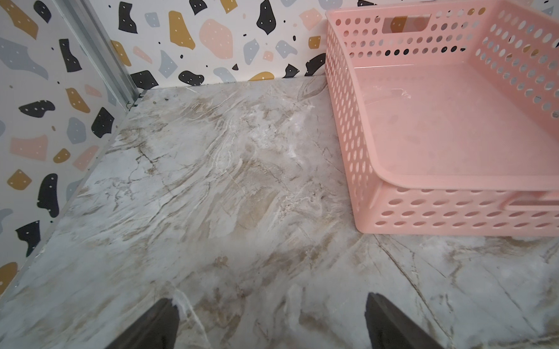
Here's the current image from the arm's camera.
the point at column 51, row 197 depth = 27 centimetres
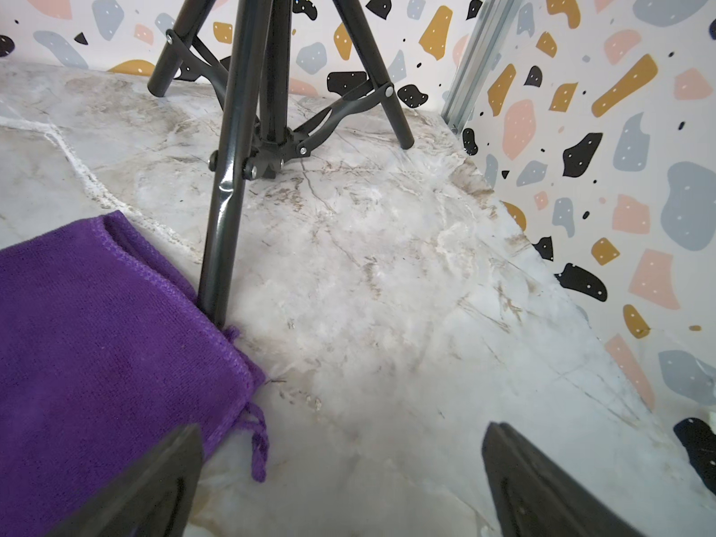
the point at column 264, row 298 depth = 19 centimetres
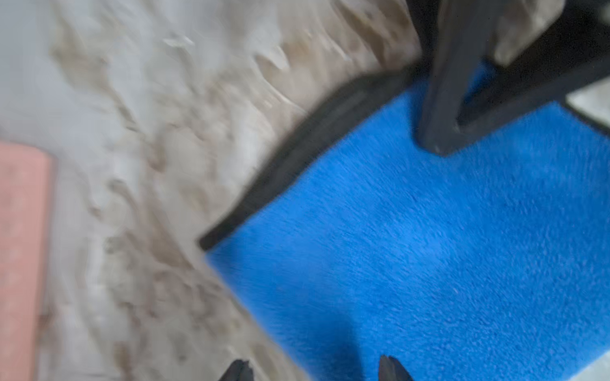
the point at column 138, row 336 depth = 17 centimetres
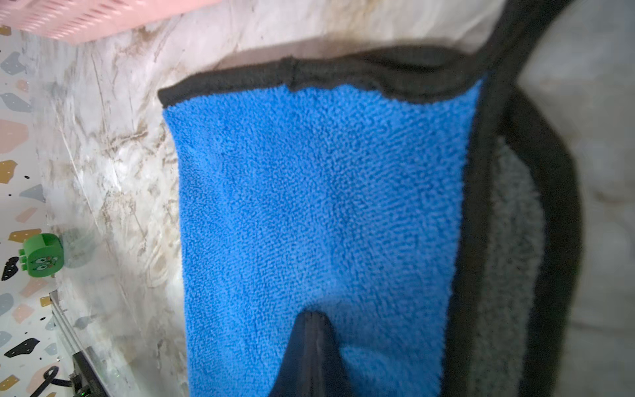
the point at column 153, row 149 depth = 17 centimetres
